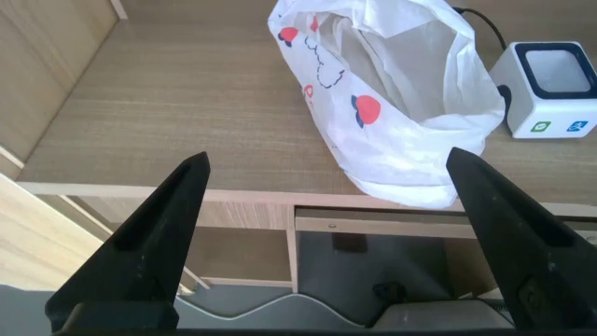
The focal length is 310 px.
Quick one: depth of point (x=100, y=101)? 0.411 meters
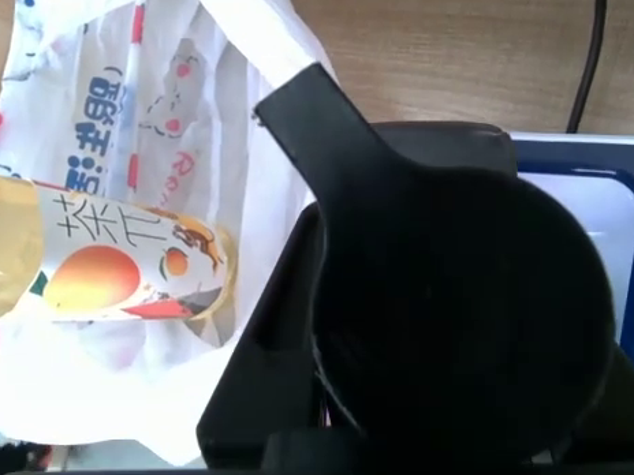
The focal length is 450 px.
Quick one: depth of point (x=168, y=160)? 0.354 meters
